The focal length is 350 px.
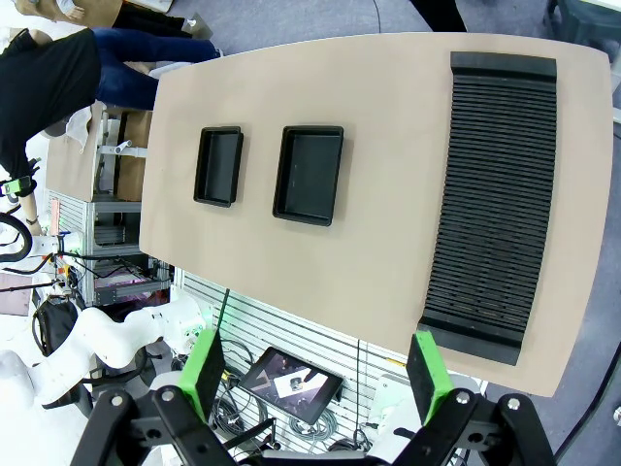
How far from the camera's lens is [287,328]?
0.922 meters

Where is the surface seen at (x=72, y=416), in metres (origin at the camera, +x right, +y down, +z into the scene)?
(-2.010, 1.474, 2.156)

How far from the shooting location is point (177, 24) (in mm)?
2017

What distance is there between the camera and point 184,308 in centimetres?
108.5

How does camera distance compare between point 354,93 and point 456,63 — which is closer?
point 456,63

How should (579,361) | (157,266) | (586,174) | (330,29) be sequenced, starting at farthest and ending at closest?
(157,266) → (330,29) → (579,361) → (586,174)

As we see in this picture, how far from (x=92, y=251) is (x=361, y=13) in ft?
6.474

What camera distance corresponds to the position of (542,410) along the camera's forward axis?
1141mm

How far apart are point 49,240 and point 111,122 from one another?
1003mm

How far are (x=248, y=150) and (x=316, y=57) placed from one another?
0.867 feet

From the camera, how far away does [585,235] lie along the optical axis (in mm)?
421

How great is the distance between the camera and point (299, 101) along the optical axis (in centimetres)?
69.7

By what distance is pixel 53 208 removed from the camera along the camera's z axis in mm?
2028

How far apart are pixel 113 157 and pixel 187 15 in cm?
129.9

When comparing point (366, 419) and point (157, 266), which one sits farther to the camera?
point (157, 266)

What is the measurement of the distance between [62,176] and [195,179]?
5.818 feet

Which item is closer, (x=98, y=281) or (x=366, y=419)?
(x=366, y=419)

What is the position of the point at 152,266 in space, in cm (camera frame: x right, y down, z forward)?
(-114.6, 17.9, 233.9)

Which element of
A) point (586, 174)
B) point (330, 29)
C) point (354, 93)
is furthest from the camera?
point (330, 29)

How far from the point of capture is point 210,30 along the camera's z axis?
6.890 ft

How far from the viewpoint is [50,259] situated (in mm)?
1990

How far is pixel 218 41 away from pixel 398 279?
7.170 feet

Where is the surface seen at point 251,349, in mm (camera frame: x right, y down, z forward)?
(-178, 324, 1006)
